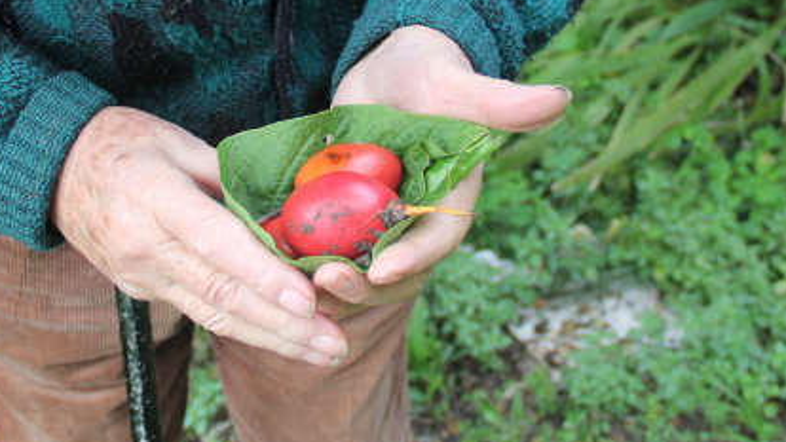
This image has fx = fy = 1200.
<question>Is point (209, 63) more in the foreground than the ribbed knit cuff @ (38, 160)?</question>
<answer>No</answer>
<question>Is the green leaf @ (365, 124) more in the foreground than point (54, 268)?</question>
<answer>Yes</answer>
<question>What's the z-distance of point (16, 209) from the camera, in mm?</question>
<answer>644 millimeters</answer>
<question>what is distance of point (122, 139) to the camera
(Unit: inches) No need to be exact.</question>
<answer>26 inches</answer>
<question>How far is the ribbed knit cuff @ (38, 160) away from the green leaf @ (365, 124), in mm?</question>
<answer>180 millimeters</answer>
